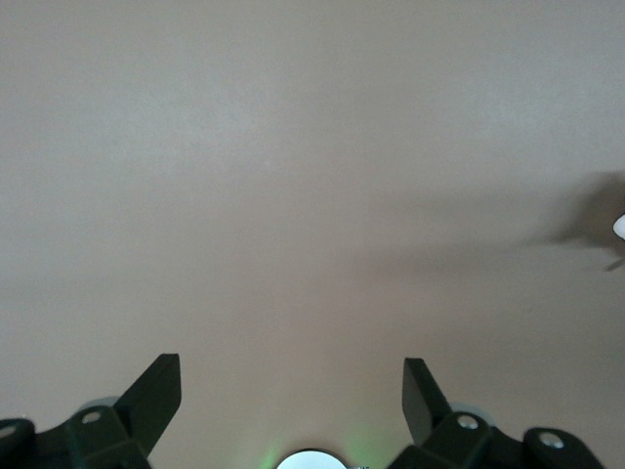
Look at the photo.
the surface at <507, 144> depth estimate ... 21.8 inches
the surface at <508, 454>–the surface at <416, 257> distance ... 20.0 inches
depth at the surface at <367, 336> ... 24.6 inches
